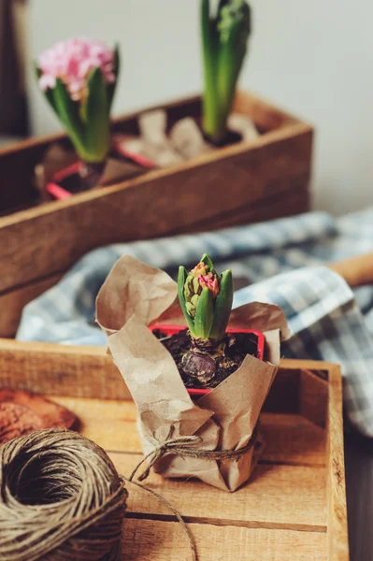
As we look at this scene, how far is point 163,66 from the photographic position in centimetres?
140

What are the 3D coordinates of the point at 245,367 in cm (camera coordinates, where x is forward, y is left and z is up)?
(59, -5, -7)

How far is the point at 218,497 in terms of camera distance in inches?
26.0

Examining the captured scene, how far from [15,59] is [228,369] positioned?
1185mm

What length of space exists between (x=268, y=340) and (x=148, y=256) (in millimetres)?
287

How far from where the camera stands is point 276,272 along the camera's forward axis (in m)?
0.98

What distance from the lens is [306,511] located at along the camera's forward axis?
2.12 feet

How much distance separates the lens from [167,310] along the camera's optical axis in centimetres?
70

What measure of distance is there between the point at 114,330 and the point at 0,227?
0.25m

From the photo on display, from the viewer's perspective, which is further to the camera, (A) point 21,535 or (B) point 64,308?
(B) point 64,308

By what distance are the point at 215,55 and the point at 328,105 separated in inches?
16.0

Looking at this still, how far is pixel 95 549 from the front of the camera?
0.54 m

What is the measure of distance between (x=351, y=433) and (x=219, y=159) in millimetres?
401

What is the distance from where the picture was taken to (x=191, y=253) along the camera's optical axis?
36.1 inches

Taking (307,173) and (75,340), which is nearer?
(75,340)

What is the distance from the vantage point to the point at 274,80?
4.35 ft

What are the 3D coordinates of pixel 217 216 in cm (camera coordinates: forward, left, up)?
(101, -4, 9)

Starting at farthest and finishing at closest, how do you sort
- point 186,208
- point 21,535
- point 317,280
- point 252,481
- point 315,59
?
point 315,59 > point 186,208 > point 317,280 > point 252,481 > point 21,535

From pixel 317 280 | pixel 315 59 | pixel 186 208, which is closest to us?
pixel 317 280

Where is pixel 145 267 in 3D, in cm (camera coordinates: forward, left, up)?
(69, 4, 1)

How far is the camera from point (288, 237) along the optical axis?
0.98 meters

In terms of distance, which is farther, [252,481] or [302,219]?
[302,219]

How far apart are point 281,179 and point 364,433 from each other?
0.43 meters
